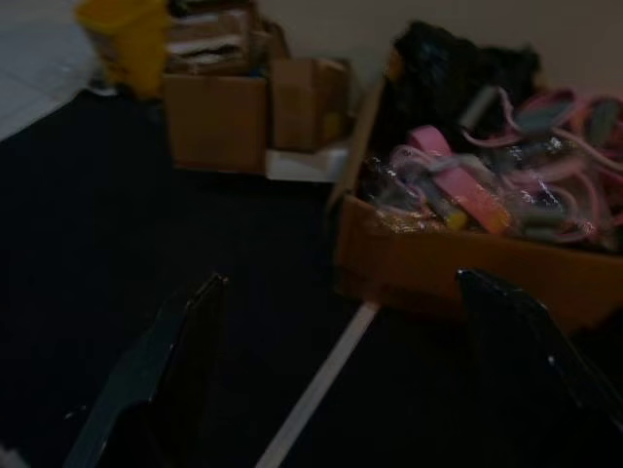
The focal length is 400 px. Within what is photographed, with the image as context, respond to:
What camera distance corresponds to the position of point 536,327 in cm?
7.7

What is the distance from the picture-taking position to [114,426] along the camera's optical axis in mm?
61

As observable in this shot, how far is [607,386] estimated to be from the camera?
6.6 cm

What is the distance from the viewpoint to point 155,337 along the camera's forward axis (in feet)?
0.245

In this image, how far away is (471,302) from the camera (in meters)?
0.104

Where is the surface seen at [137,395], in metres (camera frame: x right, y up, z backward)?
(-0.029, -0.026, -0.064)

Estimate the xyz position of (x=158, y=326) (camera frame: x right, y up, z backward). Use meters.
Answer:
(-0.031, -0.018, -0.078)

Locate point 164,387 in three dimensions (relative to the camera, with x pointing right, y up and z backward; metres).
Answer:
(-0.025, -0.026, -0.066)

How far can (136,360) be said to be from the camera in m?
0.071

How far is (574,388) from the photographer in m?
0.066

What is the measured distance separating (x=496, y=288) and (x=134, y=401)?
0.076 meters

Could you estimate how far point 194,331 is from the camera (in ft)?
0.265

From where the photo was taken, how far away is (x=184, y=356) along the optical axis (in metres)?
0.075
